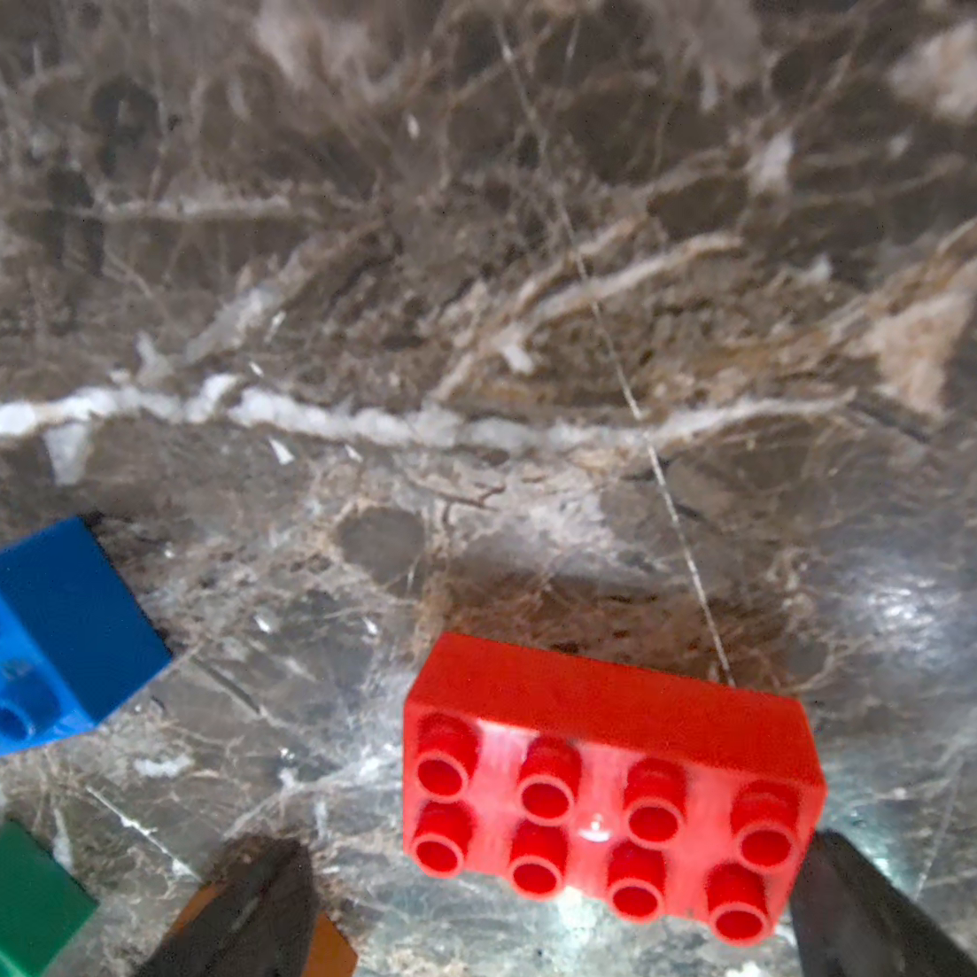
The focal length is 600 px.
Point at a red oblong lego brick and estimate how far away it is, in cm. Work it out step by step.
Location: (692, 750)
Edges: (406, 750), (812, 831)
Span in pixels = √((812 - 406)² + (831 - 750)²) = 414 px
Real span ≈ 6.0 cm
Distance from the camera = focal length × real span / span in pixels = 600 × 6.0 / 414 = 8.7 cm
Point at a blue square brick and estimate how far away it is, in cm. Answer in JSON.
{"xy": [24, 644], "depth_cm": 9.9}
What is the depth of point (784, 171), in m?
0.074
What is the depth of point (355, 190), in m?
0.082
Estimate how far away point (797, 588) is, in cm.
9.5
